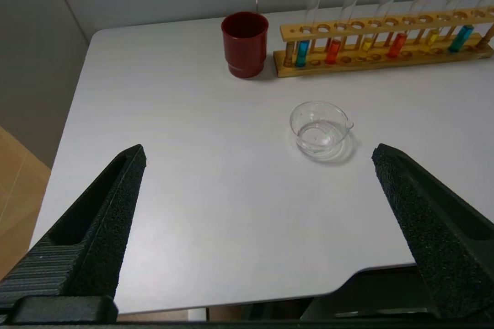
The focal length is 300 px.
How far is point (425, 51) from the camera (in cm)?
54.6
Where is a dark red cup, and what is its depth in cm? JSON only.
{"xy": [244, 25], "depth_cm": 53.7}
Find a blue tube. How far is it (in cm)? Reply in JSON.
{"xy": [467, 29], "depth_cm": 50.6}
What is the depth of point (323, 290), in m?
0.351
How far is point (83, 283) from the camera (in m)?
0.072
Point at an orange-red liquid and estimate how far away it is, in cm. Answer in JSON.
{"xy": [400, 38], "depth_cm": 51.5}
